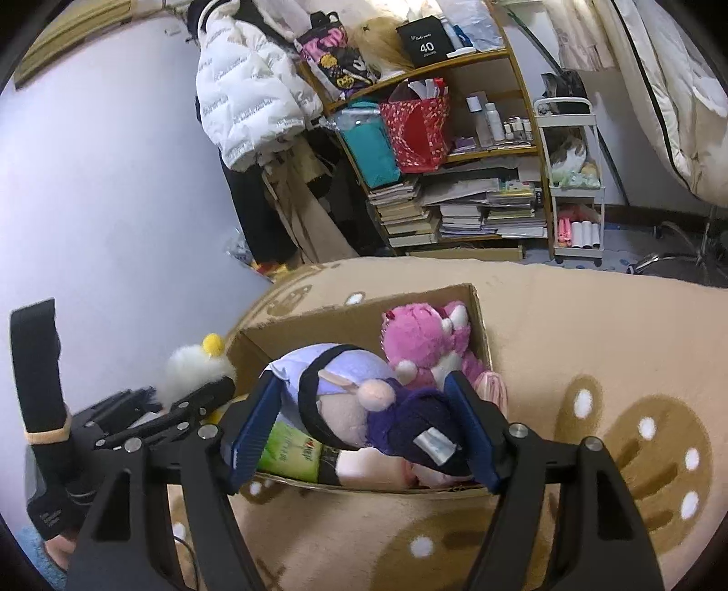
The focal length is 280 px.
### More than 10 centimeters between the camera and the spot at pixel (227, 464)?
nope

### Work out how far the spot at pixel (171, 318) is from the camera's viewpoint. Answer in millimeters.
1033 millimeters

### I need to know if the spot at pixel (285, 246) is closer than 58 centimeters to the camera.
nope

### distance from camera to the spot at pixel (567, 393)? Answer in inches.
7.9 inches

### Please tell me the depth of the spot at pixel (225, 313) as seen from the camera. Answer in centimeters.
123.4 centimeters

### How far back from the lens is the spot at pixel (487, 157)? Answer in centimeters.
79.7 centimeters

